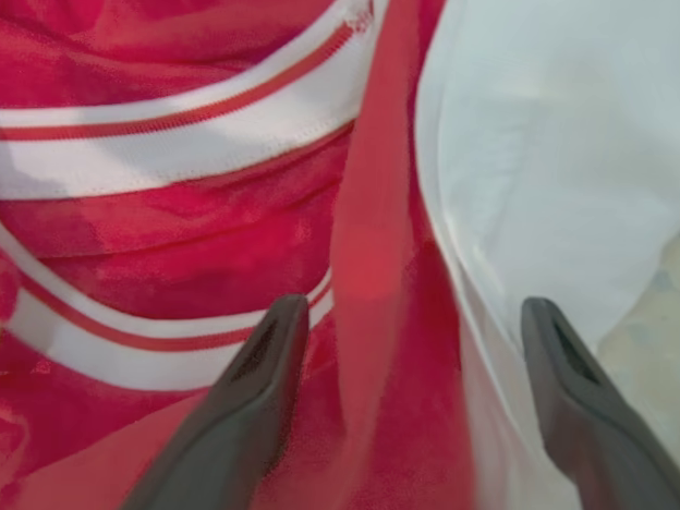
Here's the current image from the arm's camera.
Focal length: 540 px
depth from camera for point (99,153)
Measure in meters. approximately 0.149 m
Guess how far point (203,113) is from the lens. Measure in meters. approximately 0.149 m
depth of point (220,93)
Measure in meters. approximately 0.149 m
How far is point (250,65) from me, looking through this camera, in meters? approximately 0.151 m
From the camera, how far is point (58,141), in meters? approximately 0.148 m
